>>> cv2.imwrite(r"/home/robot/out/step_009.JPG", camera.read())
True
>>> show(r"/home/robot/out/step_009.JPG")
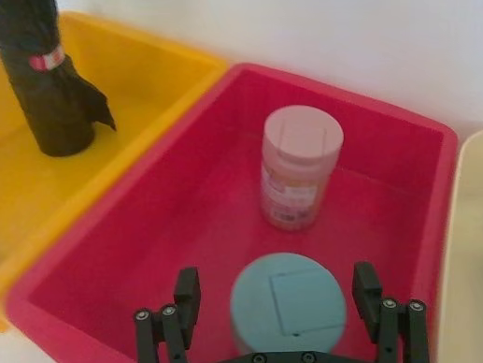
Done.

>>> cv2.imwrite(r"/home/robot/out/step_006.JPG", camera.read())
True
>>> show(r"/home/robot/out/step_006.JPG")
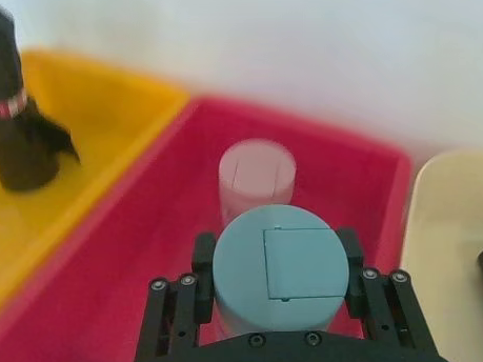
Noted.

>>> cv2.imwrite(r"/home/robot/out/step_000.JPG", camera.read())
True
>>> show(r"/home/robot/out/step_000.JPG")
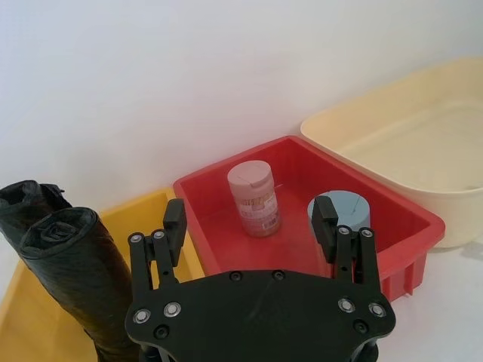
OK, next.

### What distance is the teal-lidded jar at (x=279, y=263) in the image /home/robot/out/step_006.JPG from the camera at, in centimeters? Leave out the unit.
15.0

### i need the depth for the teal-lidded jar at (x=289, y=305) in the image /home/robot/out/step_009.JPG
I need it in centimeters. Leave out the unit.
15.3

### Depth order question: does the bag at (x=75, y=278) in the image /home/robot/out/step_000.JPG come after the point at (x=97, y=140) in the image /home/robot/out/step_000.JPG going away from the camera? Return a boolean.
False

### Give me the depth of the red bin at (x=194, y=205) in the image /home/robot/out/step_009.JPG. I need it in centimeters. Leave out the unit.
29.1

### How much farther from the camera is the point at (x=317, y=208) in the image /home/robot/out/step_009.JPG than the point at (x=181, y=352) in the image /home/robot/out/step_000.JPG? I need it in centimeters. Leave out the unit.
17.4

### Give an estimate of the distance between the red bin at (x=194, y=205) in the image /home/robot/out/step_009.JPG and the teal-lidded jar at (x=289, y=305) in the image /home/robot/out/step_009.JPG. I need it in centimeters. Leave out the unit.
15.3

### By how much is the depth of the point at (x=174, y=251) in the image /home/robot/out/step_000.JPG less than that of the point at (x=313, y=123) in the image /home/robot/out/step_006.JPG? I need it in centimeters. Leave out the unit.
17.9

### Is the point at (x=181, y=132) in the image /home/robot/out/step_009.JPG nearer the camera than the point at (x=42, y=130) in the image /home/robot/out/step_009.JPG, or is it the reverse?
point at (x=181, y=132) in the image /home/robot/out/step_009.JPG

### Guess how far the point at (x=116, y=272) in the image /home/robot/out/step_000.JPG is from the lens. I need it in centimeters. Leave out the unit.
18.3

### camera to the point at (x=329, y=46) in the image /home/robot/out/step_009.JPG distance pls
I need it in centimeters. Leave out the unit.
30.1

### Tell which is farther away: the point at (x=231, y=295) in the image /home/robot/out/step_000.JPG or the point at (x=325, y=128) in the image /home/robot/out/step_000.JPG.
point at (x=325, y=128) in the image /home/robot/out/step_000.JPG

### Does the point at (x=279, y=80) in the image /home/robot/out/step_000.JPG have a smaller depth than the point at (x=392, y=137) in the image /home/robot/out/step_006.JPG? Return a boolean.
False

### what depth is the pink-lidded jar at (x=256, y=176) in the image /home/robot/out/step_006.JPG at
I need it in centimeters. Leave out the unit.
26.6

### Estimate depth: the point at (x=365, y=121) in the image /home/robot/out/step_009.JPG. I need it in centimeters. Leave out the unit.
28.4

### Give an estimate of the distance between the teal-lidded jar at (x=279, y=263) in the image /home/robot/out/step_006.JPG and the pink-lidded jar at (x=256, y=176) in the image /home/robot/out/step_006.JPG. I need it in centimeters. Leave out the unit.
12.1

